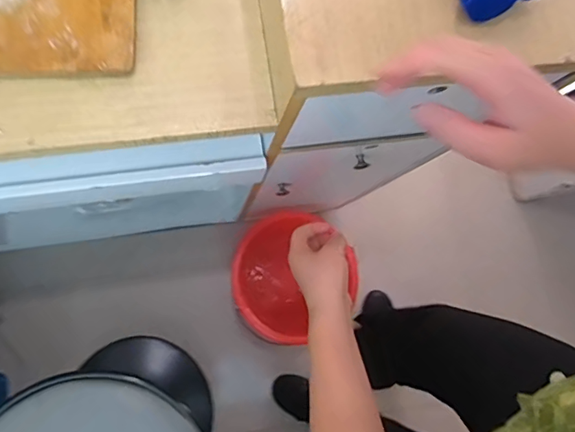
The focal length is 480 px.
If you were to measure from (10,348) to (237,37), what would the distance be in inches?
42.62

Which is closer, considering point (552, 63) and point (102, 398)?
point (552, 63)

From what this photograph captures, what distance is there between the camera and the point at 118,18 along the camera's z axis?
0.452m

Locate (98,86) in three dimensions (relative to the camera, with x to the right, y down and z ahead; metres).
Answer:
(-0.193, -0.133, 0.458)

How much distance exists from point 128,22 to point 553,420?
47.3 centimetres

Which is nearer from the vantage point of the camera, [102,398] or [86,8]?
[86,8]

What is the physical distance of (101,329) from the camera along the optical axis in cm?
140.8

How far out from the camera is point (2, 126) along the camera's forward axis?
438 millimetres

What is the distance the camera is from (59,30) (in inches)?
17.28

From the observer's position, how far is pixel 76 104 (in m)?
0.456

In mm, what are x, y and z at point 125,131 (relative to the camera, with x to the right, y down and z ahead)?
(-164, -87, 460)

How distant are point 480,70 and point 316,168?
0.866 metres

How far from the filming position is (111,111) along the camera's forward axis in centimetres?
45.9

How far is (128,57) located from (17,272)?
3.200 feet

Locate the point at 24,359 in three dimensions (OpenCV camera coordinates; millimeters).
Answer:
(-669, 350, 1227)

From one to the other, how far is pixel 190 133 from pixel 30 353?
3.429ft

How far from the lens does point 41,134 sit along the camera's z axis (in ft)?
1.466

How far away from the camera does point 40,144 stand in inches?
17.55

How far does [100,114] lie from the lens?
45.7 cm

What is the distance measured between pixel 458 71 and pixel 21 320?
1274 mm

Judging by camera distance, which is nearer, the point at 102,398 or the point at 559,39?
the point at 559,39
